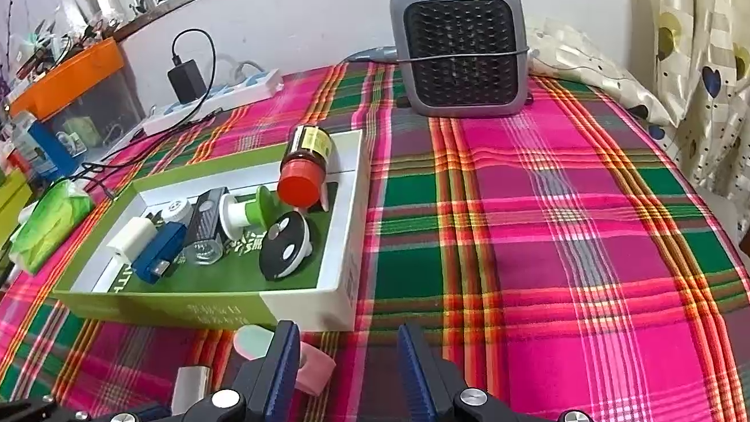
Tell me the width of the red cap at (301, 180) in the real world. [m] 0.026
Find the depth of the red cap at (301, 180). [m] 0.207
Taking depth into account, what's the distance between the plaid cloth at (552, 252) and the red cap at (301, 180) in m? 0.153
